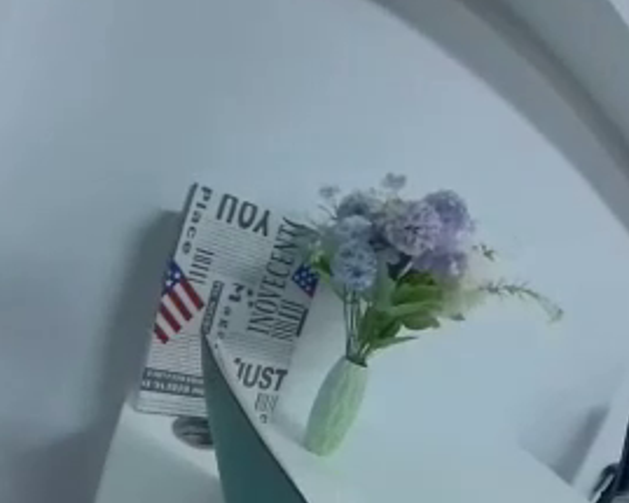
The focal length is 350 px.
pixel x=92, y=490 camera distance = 379 millimeters
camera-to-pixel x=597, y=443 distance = 804 millimeters
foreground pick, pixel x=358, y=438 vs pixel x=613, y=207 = pixel x=358, y=438
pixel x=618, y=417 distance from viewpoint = 825 millimeters
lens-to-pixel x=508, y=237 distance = 565 millimeters
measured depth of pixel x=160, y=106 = 388 millimeters
